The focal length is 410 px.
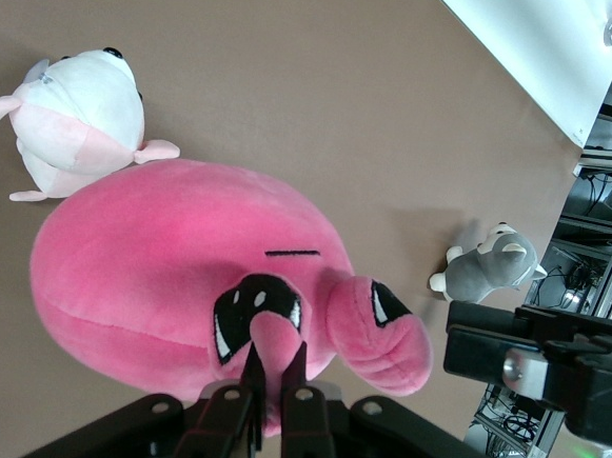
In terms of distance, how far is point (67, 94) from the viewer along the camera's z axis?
0.314 m

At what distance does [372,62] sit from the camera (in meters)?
0.659

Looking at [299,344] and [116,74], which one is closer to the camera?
[299,344]

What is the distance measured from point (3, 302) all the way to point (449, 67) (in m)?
0.780

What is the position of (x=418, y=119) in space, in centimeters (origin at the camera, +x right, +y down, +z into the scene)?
(20.6, -20.1, 74.5)

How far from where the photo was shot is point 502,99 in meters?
0.864

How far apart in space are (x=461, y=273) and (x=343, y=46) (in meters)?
0.497

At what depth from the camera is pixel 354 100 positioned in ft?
2.157

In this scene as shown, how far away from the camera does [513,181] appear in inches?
37.72

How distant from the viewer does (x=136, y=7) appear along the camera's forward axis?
18.21 inches

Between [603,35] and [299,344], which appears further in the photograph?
[603,35]

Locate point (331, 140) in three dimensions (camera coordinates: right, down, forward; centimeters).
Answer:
(4.0, -14.1, 65.2)

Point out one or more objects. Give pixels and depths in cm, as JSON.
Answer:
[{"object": "pink toy", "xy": [163, 263], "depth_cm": 18.7}]

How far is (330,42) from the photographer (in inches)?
23.92

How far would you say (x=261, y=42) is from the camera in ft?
1.809

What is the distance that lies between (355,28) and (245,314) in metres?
0.587

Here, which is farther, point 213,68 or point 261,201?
point 213,68

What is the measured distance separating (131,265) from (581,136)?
123.2cm
